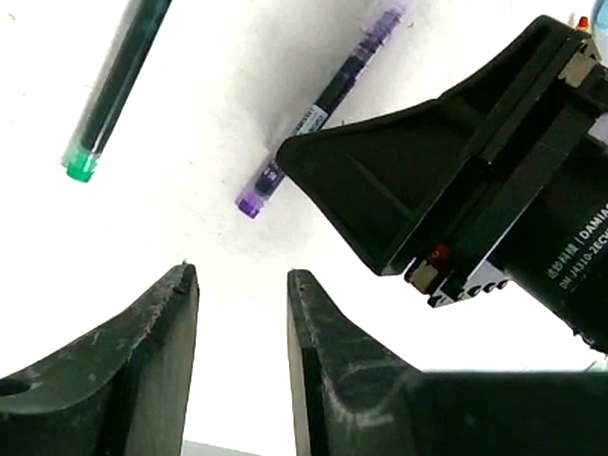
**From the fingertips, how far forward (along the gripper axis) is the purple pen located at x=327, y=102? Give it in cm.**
12.5

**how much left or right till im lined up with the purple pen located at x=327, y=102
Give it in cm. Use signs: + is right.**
3.3

